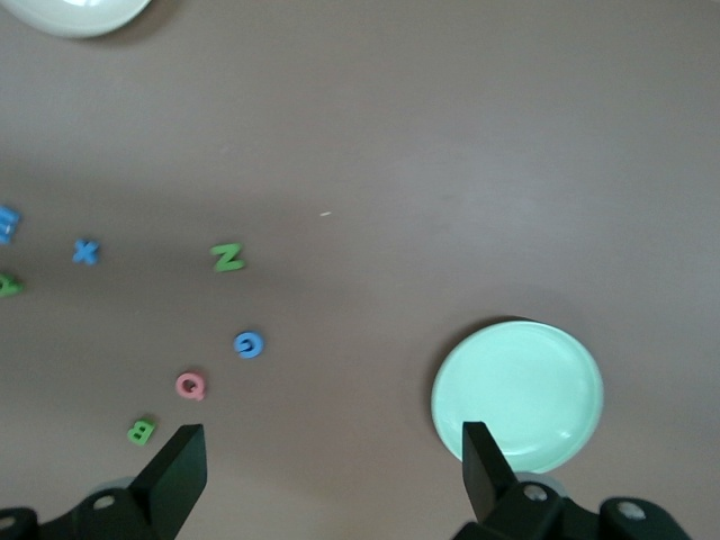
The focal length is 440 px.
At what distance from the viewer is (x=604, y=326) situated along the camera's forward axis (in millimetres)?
518

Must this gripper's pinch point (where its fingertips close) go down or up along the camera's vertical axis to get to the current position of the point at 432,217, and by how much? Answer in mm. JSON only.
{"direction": "up", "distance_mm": 121}

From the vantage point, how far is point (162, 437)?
0.546m

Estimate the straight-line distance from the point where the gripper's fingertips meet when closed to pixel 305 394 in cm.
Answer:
38.7

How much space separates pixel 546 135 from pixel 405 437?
394mm

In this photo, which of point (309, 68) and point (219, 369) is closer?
point (309, 68)

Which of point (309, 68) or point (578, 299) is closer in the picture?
point (309, 68)

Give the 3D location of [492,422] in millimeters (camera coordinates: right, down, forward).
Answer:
(160, 186, 535)

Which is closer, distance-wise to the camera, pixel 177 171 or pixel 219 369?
pixel 177 171

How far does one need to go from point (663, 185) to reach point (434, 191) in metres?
0.260

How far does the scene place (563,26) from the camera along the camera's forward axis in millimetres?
462

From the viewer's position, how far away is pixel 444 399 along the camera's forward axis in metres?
0.522

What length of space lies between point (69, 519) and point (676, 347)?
2.021ft

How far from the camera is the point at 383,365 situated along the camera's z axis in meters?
0.529

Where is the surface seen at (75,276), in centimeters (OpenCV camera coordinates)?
(-34.0, 0.5, 51.2)

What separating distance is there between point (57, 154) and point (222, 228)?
0.662 ft

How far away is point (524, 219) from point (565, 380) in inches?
7.98

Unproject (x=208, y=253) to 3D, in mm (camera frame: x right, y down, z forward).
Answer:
(-179, -21, 506)

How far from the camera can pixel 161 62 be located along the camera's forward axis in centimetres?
47.1

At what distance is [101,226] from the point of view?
1.646 ft

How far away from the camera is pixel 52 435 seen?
54.6 centimetres

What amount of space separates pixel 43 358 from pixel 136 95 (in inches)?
13.29

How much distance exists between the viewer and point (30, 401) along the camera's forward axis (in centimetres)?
53.8

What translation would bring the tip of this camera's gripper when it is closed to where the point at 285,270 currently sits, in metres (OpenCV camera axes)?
(-0.080, -0.061, 0.345)

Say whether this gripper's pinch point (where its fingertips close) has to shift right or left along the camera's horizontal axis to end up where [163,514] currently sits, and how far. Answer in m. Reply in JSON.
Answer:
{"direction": "left", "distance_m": 0.044}
